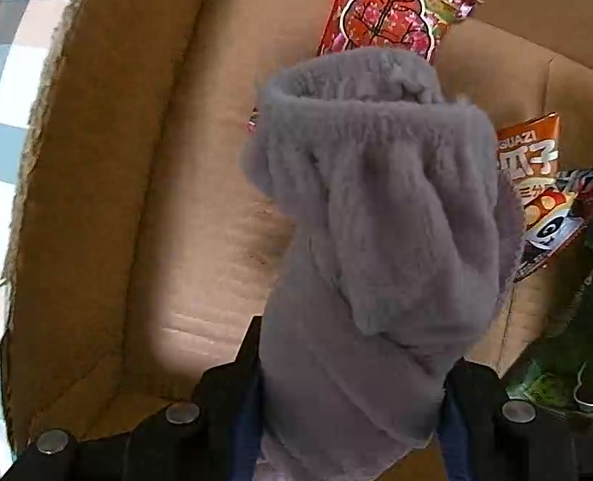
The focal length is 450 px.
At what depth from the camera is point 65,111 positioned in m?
0.115

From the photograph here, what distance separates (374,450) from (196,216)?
150 millimetres

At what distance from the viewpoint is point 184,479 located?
0.066 meters

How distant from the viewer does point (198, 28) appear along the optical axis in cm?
20.5

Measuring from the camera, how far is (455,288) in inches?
2.80

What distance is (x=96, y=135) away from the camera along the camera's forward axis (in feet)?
0.458

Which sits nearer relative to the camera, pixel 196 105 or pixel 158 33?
pixel 158 33

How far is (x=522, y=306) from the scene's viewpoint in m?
0.227

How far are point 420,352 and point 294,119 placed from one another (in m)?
0.048

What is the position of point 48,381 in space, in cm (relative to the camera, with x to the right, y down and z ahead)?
(-8.4, 4.8, 12.8)

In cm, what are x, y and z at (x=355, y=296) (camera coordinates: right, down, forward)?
(1.0, 0.9, 7.5)

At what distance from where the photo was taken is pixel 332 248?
75 mm

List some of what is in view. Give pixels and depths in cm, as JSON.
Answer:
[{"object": "fluffy purple sock", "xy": [380, 226], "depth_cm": 6.8}, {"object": "open cardboard box", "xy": [169, 22], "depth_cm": 17.1}]

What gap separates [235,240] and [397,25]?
128mm

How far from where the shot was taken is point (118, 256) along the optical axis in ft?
0.611

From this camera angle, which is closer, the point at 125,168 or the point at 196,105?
the point at 125,168

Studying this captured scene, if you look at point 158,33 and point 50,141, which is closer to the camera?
point 50,141

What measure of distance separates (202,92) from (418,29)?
0.108 meters
